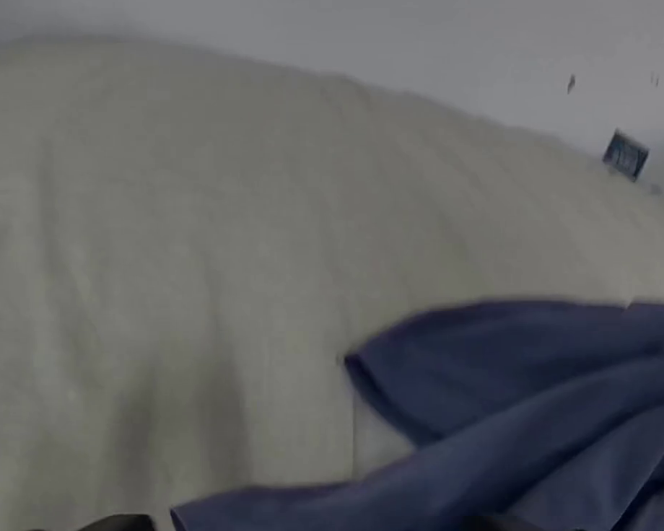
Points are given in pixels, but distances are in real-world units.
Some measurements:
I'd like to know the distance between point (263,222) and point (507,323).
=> 17.6 cm
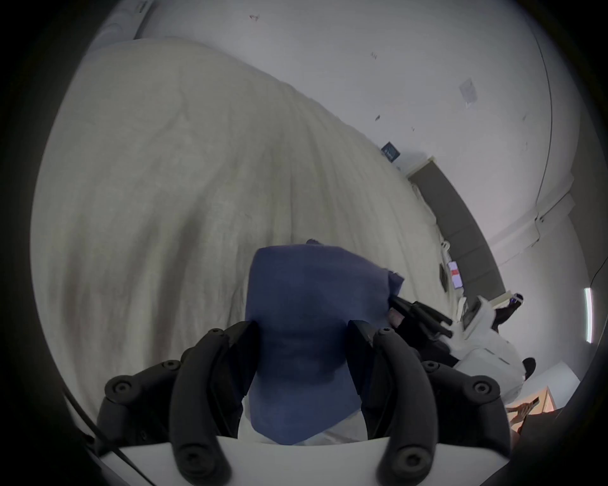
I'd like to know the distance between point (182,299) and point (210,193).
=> 9.5 cm
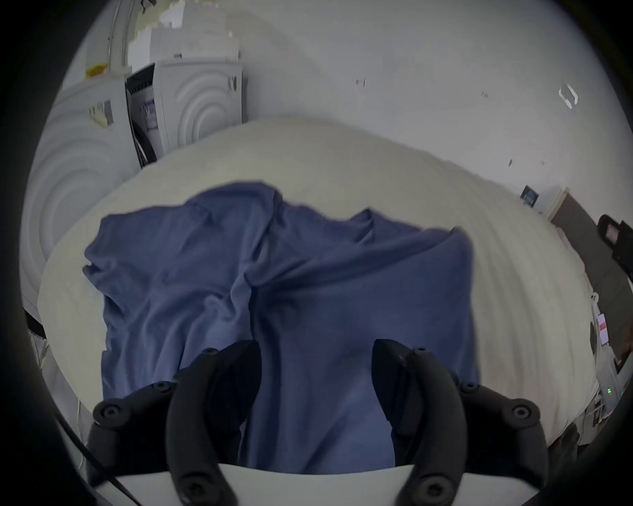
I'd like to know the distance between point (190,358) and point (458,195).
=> 64.4 cm
